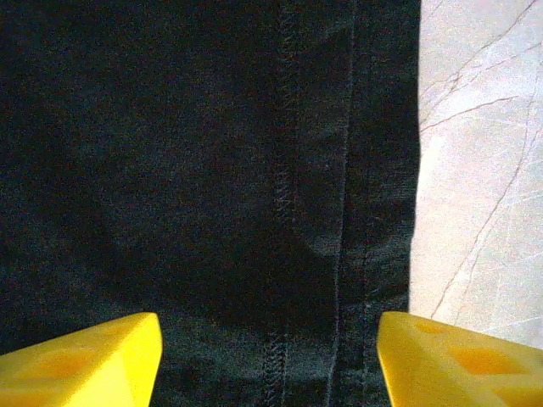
Tell me the distance from the camera to the spot at pixel (317, 315). (in meters) -> 0.100
Work out how far the t-shirt at (170, 153) is from the camera's viewpoint. (in meters) -> 0.096
Camera distance of the spot at pixel (66, 355)? (in meters) -> 0.070
How far away from the viewer does the spot at pixel (436, 278) sit? (in meters) -> 0.106
the depth at the spot at pixel (405, 24)? (in meters) -> 0.095
